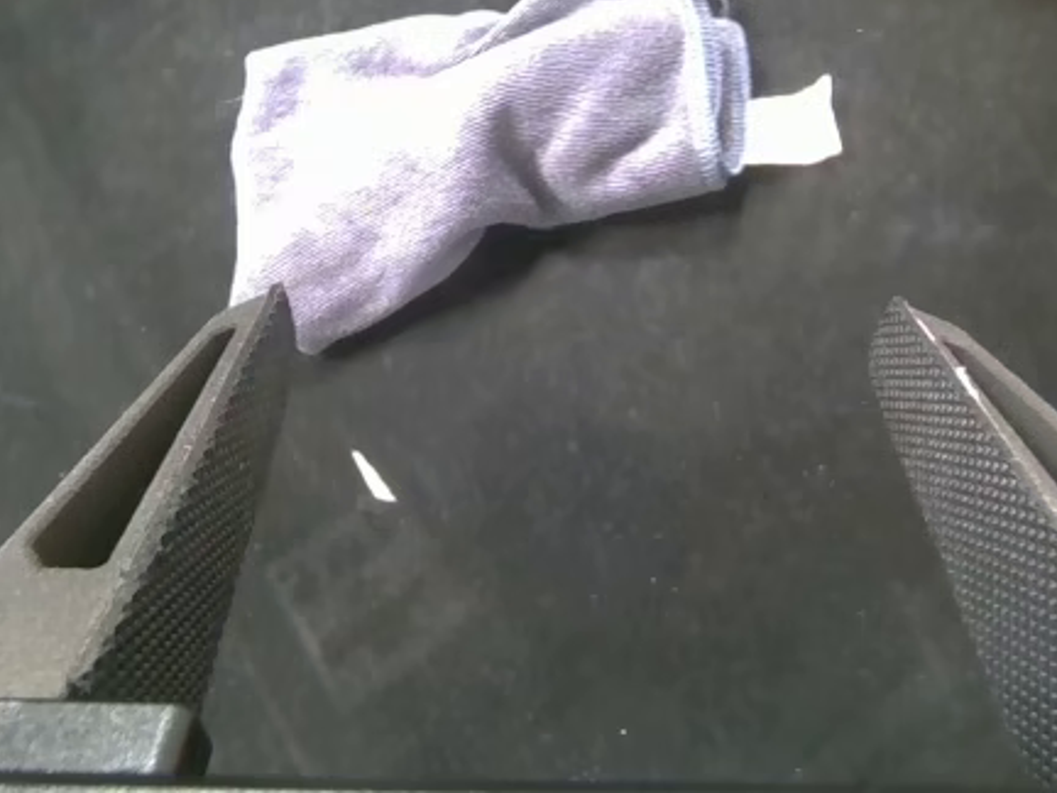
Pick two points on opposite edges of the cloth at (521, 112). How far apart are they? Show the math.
Physical size ≈ 17.4 cm
Edges: (238, 220), (741, 29)
Size in pixels = √((741 - 238)² + (220 - 29)²) = 538 px
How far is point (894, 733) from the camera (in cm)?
18.7
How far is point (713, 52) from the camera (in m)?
0.241
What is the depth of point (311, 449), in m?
0.254
